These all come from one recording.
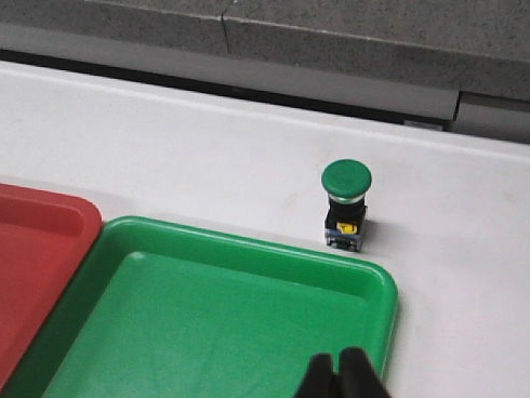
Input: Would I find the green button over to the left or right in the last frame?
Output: Right
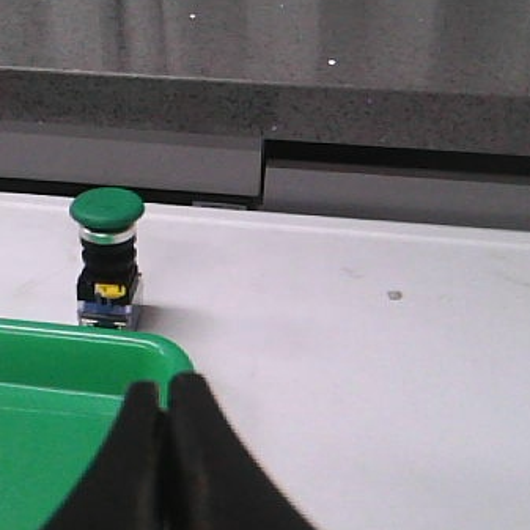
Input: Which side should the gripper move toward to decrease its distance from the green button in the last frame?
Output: Left
